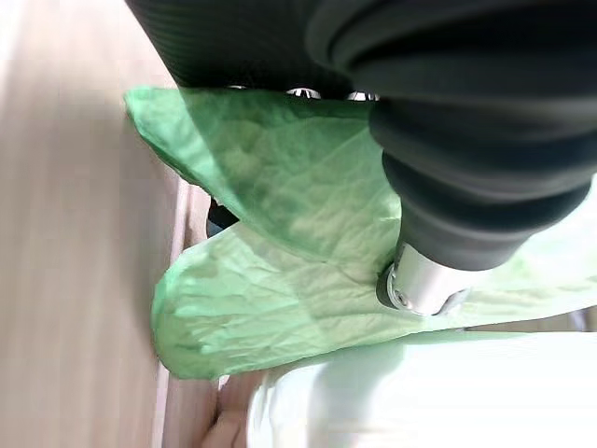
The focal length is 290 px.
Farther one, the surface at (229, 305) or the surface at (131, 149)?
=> the surface at (229, 305)
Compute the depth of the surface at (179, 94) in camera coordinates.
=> approx. 8.3 cm
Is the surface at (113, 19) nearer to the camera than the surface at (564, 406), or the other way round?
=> the surface at (113, 19)
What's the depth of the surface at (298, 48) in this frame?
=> approx. 6.1 cm
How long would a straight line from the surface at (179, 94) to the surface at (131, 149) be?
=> approx. 2.0 cm
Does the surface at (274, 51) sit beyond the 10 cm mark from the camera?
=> no
